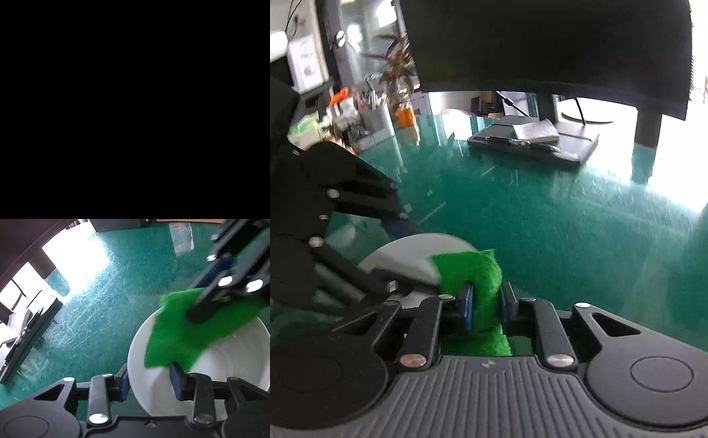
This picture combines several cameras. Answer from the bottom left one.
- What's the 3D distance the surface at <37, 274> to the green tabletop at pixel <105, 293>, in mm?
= 476
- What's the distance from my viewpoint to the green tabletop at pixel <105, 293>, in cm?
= 30
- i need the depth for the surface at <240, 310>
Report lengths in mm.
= 125
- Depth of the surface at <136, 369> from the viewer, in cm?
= 14
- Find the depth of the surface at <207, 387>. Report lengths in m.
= 0.08
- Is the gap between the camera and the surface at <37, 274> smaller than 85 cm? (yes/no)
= Yes.
